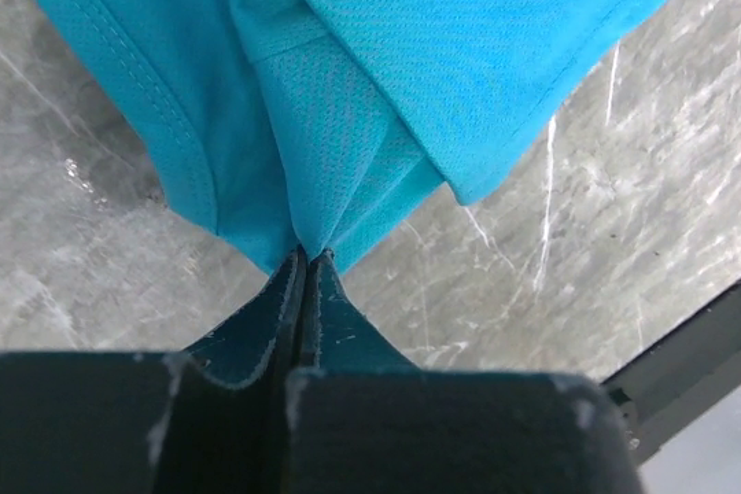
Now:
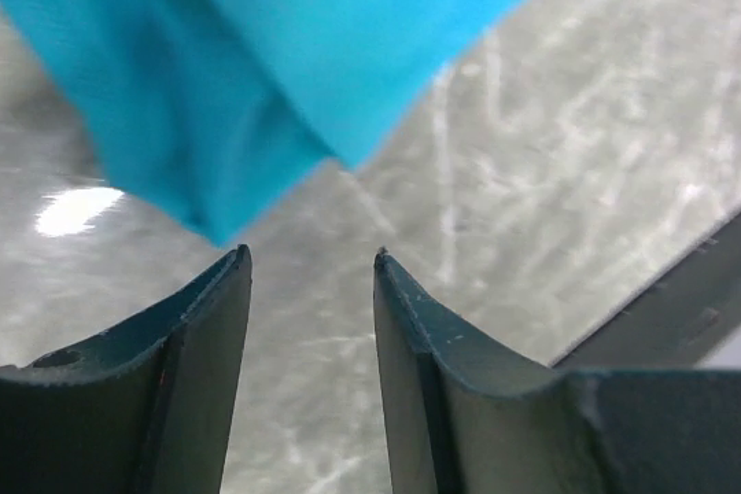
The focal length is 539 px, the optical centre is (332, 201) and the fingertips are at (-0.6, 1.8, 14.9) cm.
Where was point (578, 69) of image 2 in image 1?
[706, 62]
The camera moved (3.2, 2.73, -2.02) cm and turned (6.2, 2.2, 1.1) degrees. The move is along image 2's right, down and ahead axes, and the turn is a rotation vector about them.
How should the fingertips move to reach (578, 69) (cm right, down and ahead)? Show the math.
In image 1: (706, 62)
Lens distortion: small
Without the rotation = (706, 62) rotated by (-6.2, -2.2, -1.1) degrees = (666, 119)
Parallax in x = 666 − 578 = 88 px
Pixels from centre = 666 − 332 = 334 px
Depth = (focal length × move right − pixels from centre × move ahead) / parallax = (539 × 3.2 − 334 × (-2.02)) / 88 = (1724.8 − (-674.68)) / 88 = 2399.48 / 88 = 27.3 cm
Right of the camera = (x − centre x) × depth / focal length = (578 − 332) × 27.3 / 539 = 12.5 cm
Down from the camera = (y − centre y) × depth / focal length = (69 − 201) × 27.3 / 539 = -6.7 cm
Offset = (right, down, depth) − fingertips = (12.5, -6.7, 27.3) − (-0.6, 1.8, 14.9) = (13.1, -8.5, 12.4) cm
Would closing now pinch that exact spot? no
